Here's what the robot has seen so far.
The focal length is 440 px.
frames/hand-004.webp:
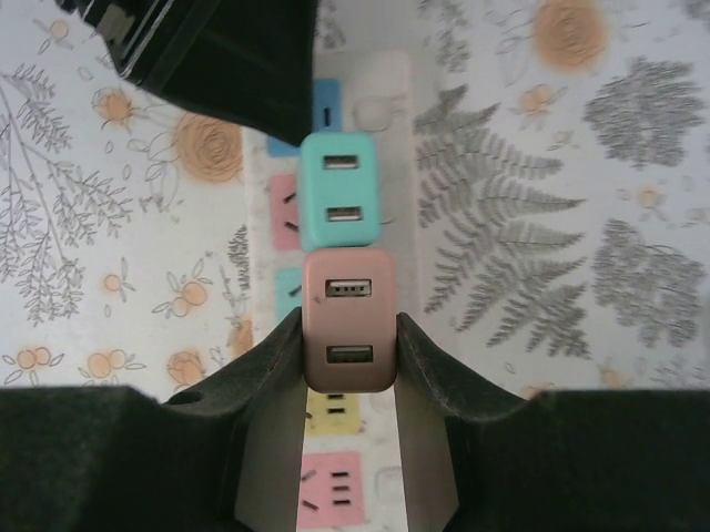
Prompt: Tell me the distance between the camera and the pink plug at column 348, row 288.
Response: 11.3 centimetres.

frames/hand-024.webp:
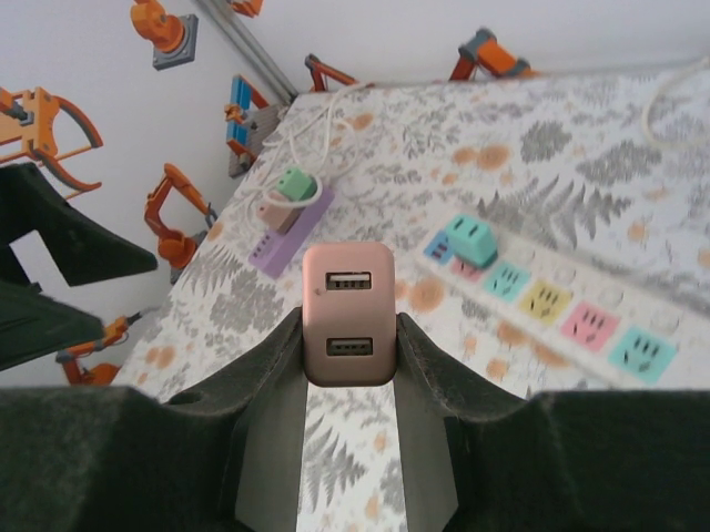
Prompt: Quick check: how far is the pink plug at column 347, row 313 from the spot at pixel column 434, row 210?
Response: 45.2 centimetres.

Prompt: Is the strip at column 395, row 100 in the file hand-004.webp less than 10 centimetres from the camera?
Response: No.

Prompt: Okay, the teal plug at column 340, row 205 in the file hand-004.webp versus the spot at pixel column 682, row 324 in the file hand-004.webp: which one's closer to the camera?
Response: The teal plug at column 340, row 205 in the file hand-004.webp.

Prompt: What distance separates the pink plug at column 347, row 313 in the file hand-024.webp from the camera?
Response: 11.3 centimetres.

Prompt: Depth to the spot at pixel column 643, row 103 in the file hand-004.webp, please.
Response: 22.9 centimetres.

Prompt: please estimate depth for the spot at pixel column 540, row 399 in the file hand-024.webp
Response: 3.6 centimetres.

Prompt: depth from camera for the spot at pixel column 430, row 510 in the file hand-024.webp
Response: 7.3 centimetres.

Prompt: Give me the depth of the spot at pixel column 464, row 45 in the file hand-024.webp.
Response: 61.7 centimetres.

